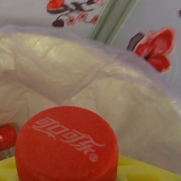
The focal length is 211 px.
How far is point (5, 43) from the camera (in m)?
0.164
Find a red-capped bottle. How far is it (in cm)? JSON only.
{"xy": [67, 153], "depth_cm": 6.1}
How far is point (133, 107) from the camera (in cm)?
20.6
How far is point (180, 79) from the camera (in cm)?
29.8
